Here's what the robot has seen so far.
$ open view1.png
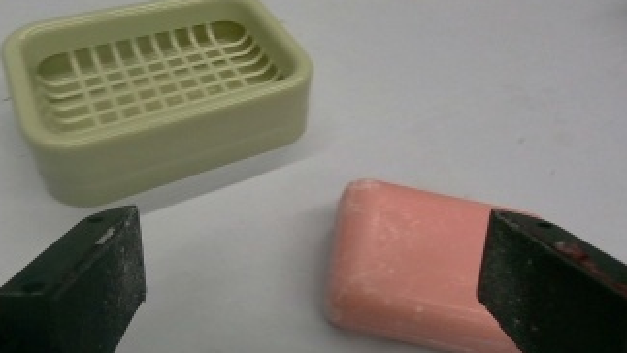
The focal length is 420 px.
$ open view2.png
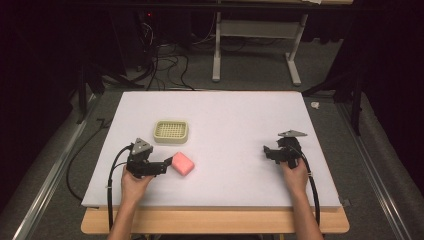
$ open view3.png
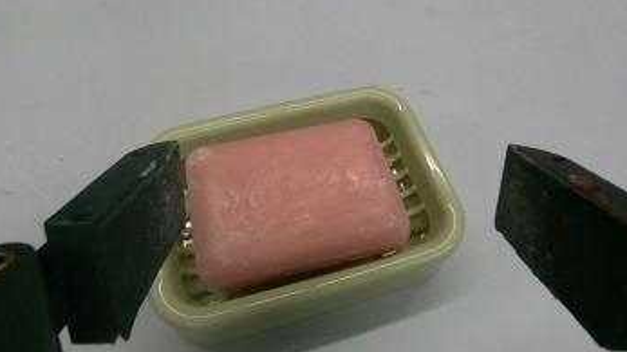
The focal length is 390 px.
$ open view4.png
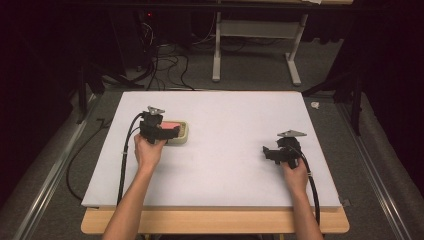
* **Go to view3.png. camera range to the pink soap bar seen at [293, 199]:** 5.5 inches
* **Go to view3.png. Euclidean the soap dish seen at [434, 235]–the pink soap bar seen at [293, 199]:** 2.3 inches
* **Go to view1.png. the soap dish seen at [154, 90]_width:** 4.7 inches
